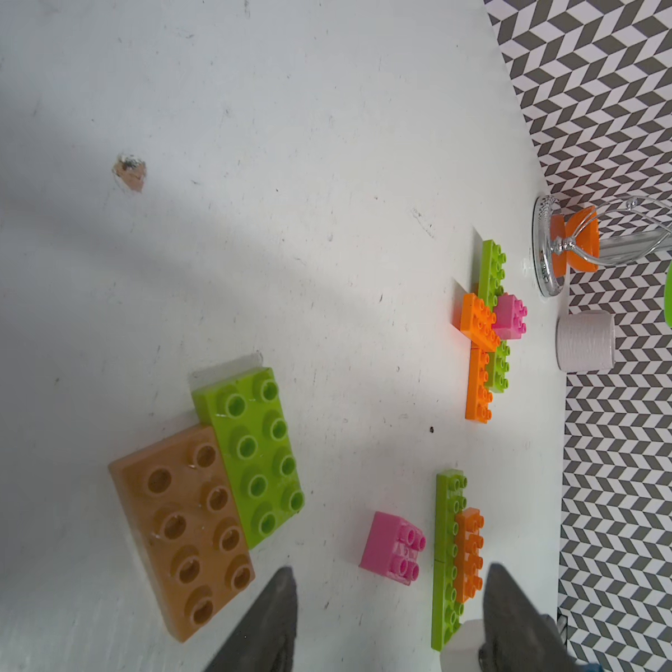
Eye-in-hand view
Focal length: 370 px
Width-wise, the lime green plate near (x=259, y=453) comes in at 3 cm.
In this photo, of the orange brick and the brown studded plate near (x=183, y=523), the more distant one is the orange brick.
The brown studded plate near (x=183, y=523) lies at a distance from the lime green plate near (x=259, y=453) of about 4 cm.
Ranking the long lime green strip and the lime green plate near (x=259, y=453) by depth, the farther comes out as the long lime green strip.
